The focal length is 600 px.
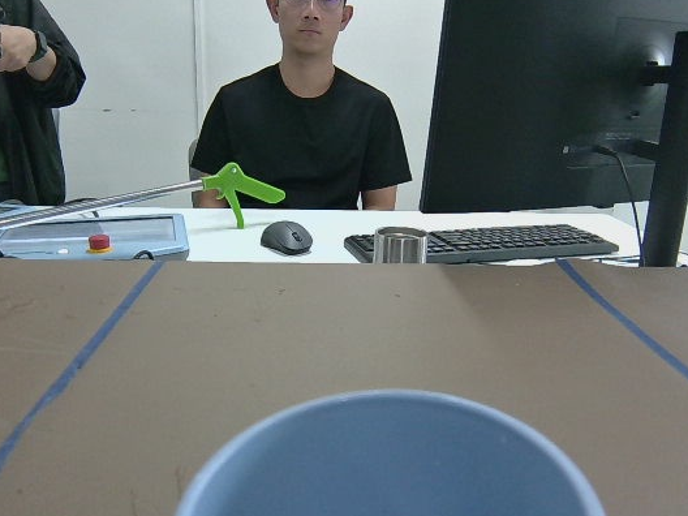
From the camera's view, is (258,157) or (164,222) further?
(258,157)

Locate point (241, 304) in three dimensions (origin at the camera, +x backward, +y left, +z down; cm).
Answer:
(-49.2, 8.4, 3.8)

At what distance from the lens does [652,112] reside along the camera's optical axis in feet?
2.441

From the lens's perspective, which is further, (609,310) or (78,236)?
(78,236)

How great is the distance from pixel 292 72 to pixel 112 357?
1.168 metres

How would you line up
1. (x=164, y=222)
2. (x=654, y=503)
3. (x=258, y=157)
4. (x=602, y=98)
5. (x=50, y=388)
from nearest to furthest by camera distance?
(x=654, y=503)
(x=50, y=388)
(x=602, y=98)
(x=164, y=222)
(x=258, y=157)

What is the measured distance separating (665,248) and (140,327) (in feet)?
1.923

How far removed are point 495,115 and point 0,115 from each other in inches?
52.50

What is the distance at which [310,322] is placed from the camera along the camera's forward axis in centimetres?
45.9

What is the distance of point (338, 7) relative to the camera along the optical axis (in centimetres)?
138.4

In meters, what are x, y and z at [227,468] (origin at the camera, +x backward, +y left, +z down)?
(-0.180, 0.035, 0.064)

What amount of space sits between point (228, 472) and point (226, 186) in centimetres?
95.4

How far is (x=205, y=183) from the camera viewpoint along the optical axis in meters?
1.080

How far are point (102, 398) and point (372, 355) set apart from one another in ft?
0.569

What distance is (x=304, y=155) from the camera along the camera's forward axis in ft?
4.753

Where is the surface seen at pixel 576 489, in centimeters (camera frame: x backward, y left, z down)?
(-17.3, -6.7, 6.7)

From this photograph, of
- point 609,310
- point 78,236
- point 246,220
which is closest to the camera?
point 609,310

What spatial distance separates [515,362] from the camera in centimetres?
40.5

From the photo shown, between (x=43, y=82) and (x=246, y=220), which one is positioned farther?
(x=43, y=82)

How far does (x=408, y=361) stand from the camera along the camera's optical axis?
0.402 metres

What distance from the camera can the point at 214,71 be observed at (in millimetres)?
2375

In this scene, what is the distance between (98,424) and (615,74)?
65.7cm

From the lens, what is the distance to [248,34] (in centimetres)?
235.1
